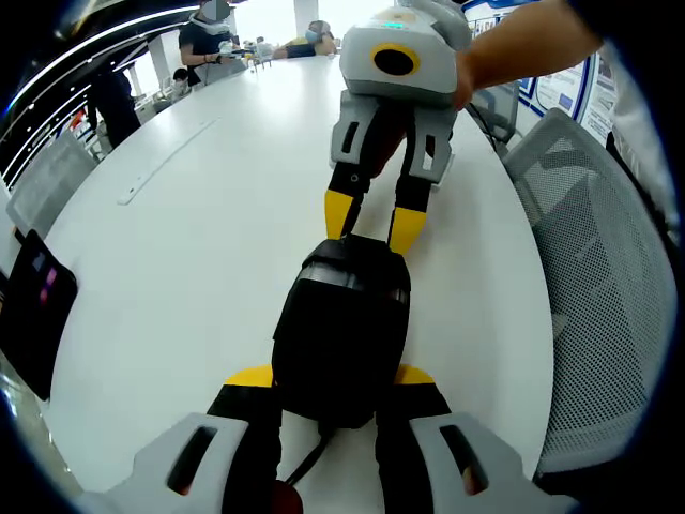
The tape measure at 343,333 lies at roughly 65 millimetres from the camera.
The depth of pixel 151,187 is 270 millimetres.
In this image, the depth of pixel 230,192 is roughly 241 millimetres.
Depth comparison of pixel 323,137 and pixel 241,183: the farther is pixel 323,137.
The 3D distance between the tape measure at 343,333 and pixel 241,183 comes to 247 millimetres.
